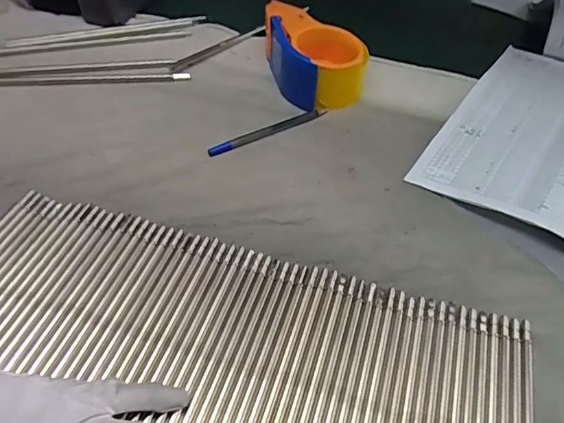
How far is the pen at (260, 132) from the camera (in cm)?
47.3
